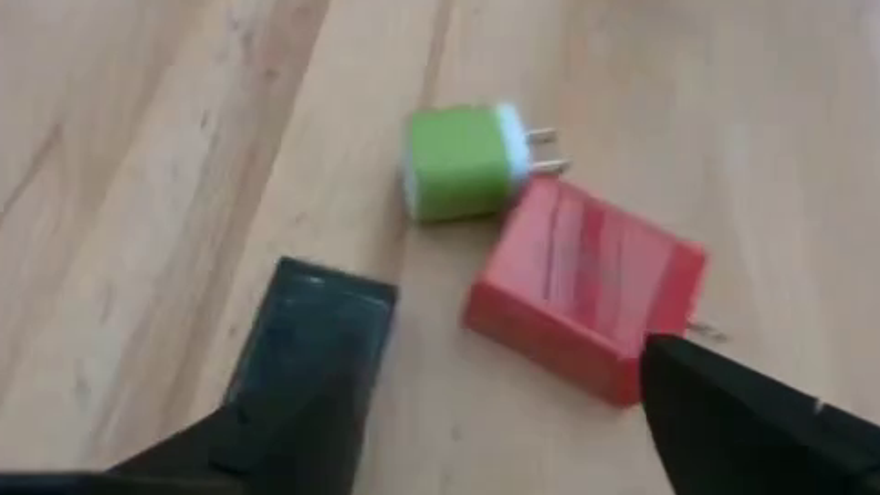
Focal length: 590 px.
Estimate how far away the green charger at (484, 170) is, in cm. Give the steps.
Physical size ≈ 3.3 cm
Endpoints: (477, 105), (489, 215)
Size in pixels = √((489 - 477)² + (215 - 105)²) = 111 px
Distance from the camera = focal length · physical size / size in pixels = 590 · 3.3 / 111 = 17.5 cm
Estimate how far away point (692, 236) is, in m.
0.199
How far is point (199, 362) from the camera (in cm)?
15.9
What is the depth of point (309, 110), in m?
0.204
